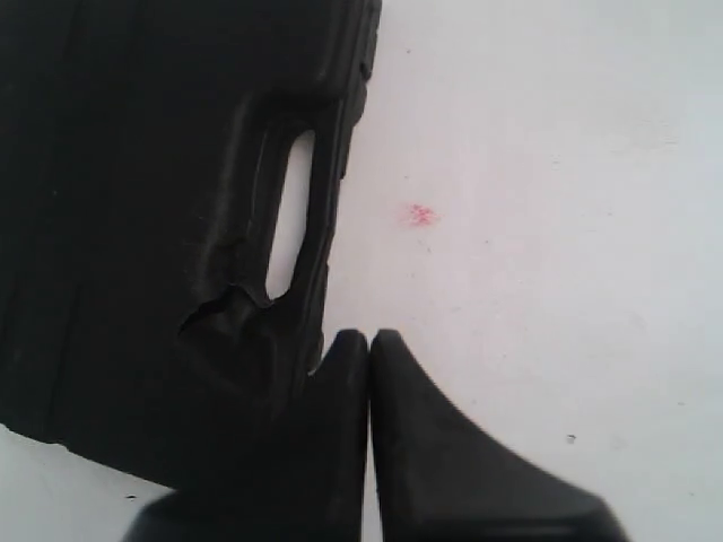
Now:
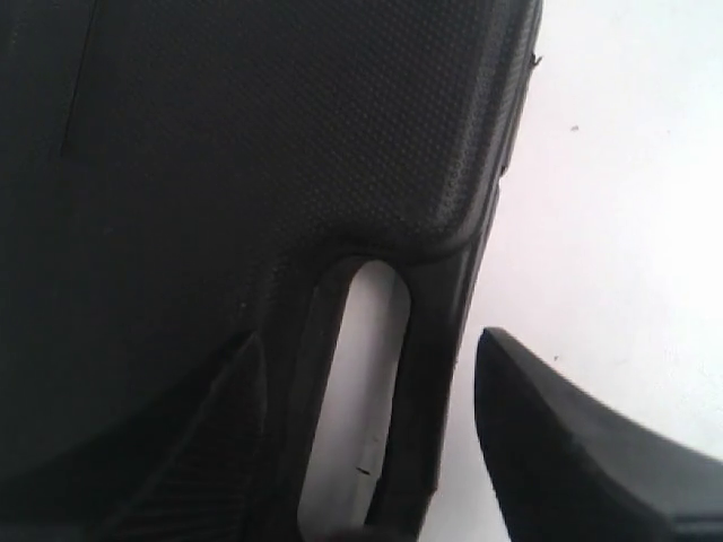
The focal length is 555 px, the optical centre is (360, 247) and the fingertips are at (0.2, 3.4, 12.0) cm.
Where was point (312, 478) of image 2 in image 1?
[271, 270]
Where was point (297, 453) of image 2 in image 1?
[261, 236]
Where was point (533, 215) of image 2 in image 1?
[392, 103]
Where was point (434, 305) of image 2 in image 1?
[327, 130]
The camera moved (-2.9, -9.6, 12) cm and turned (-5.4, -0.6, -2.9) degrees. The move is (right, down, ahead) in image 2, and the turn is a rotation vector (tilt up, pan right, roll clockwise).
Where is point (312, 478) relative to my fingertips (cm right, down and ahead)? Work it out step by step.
Same point in image 1: (271, 270)
Lens distortion: small
Corrected for the turn = (271, 270) rotated by (5.4, 0.6, 2.9) degrees = (277, 213)
Disparity in y = 213 - 478 = -265 px
Pixels from centre = 213 - 247 = -34 px
Depth = (focal length · move down - pixels from centre · move ahead) / disparity = (555 · (-9.6) - (-34) · 12) / (-265) = (-5328 - (-408)) / (-265) = -4920 / (-265) = 18.6 cm
Right of the camera = (x - centre x) · depth / focal length = (312 - 360) · 18.6 / 555 = -1.6 cm
Down from the camera = (y - centre y) · depth / focal length = (478 - 247) · 18.6 / 555 = 7.7 cm
Offset = (right, down, depth) - fingertips = (-1.6, 7.7, 18.6) - (0.2, 3.4, 12.0) = (-1.8, 4.3, 6.6) cm
Between the fingers? no
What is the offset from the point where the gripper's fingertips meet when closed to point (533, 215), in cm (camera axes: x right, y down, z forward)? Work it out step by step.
Same point in image 1: (392, 103)
Lens distortion: small
Corrected for the turn = (392, 103) rotated by (5.4, 0.6, 2.9) degrees = (408, 48)
Disparity in y = 48 - 215 = -167 px
Pixels from centre = 48 - 247 = -199 px
Depth = (focal length · move down - pixels from centre · move ahead) / disparity = (555 · (-9.6) - (-199) · 12) / (-167) = (-5328 - (-2388)) / (-167) = -2940 / (-167) = 17.6 cm
Right of the camera = (x - centre x) · depth / focal length = (533 - 360) · 17.6 / 555 = 5.5 cm
Down from the camera = (y - centre y) · depth / focal length = (215 - 247) · 17.6 / 555 = -1.0 cm
Offset = (right, down, depth) - fingertips = (5.5, -1.0, 17.6) - (0.2, 3.4, 12.0) = (5.3, -4.4, 5.6) cm
Between the fingers? no
